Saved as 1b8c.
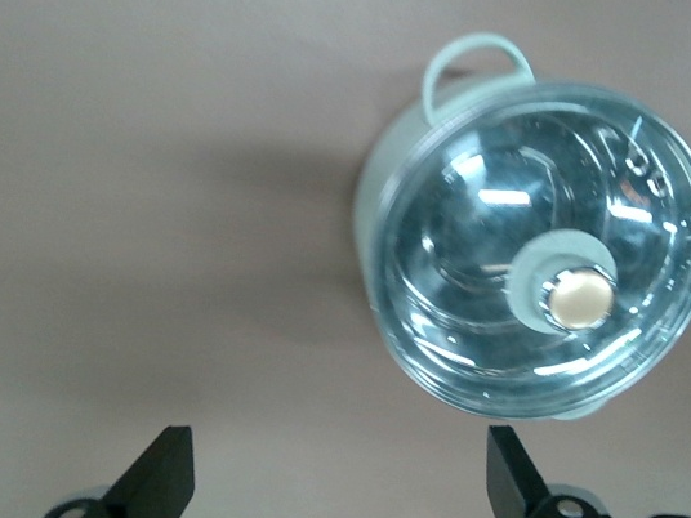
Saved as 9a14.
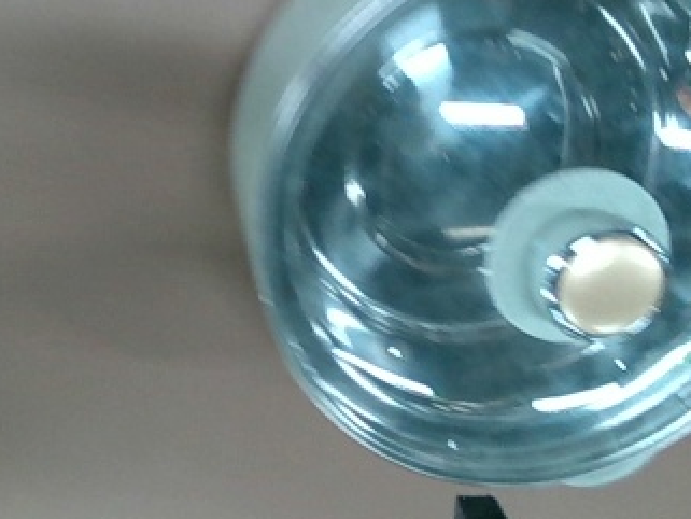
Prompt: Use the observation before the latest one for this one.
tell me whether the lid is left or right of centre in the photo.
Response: right

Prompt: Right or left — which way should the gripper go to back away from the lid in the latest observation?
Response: left

